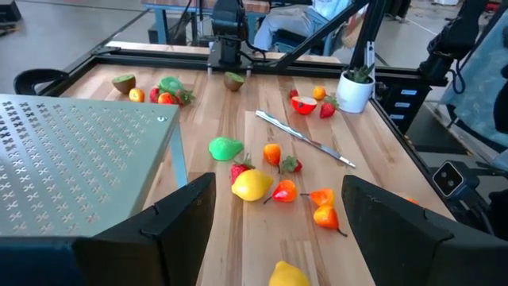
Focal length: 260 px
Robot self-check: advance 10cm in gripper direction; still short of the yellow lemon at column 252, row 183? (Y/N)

Y

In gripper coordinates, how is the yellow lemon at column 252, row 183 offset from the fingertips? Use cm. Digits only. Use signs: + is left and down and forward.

[+1.5, +11.6, +22.1]

